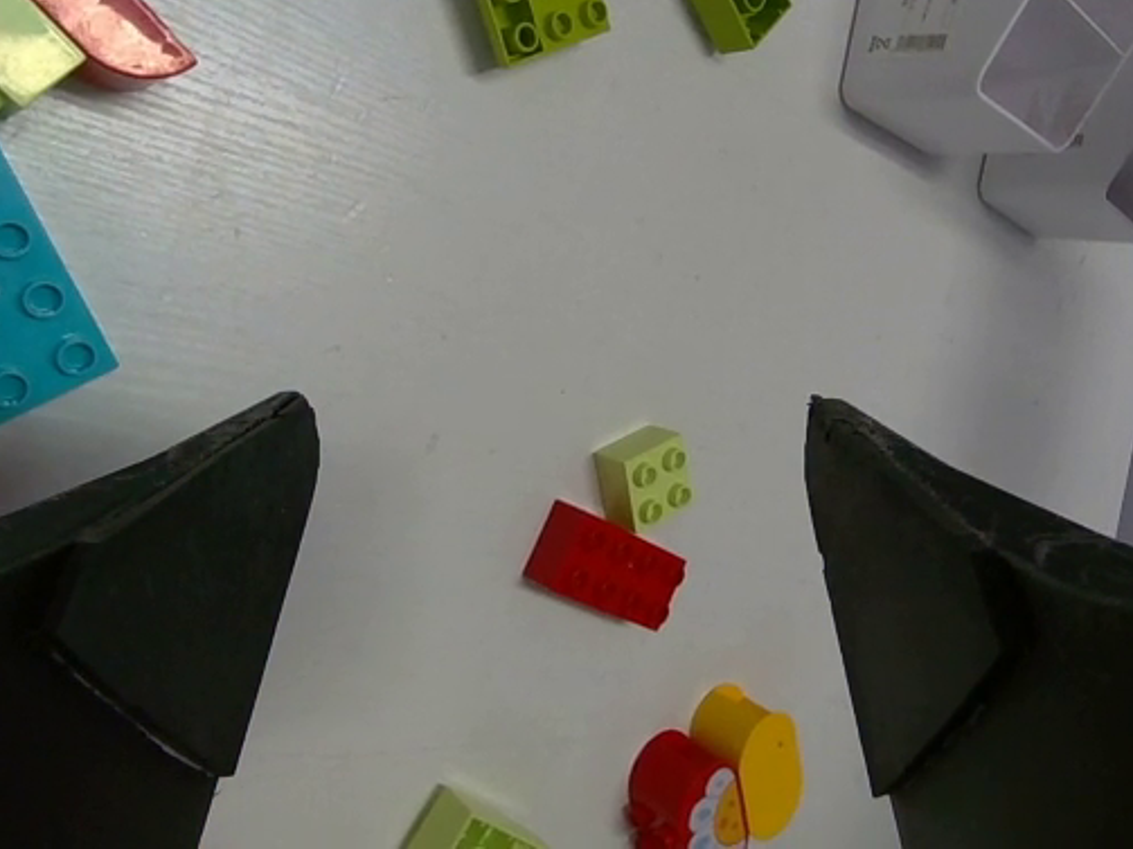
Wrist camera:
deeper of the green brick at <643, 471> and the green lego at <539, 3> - the green brick
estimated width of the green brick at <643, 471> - 3.7 cm
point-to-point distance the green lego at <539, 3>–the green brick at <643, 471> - 17.7 cm
